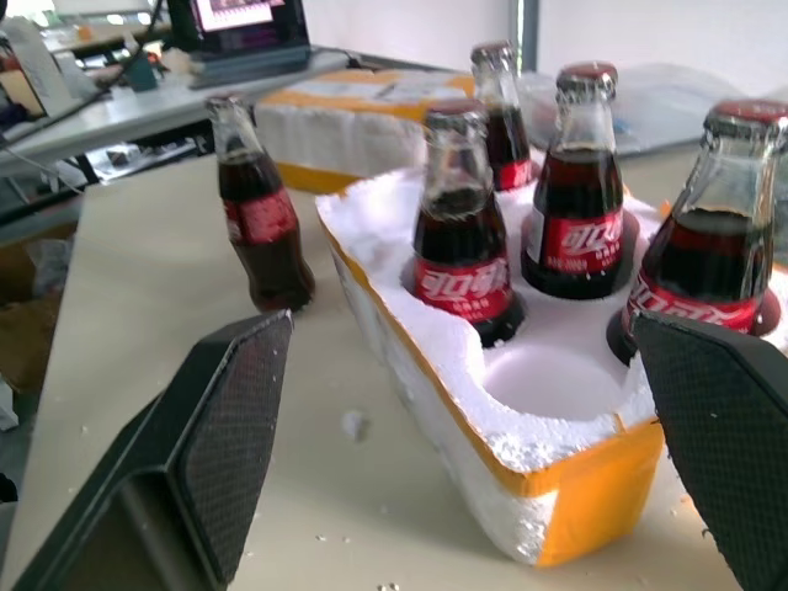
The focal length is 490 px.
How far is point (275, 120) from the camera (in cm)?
56.3
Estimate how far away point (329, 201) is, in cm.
34.7
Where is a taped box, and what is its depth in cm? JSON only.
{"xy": [543, 427], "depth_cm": 17.5}
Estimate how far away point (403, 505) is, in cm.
25.6
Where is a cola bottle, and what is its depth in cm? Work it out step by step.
Position in the image: (461, 270)
Opposite edges: (415, 233), (501, 217)
Size in the image = √((501 - 415)² + (233 - 217)²) = 87 px
Actual size ≈ 4.2 cm
Distance = focal length · actual size / size in the image = 490 · 4.2 / 87 = 23.7 cm
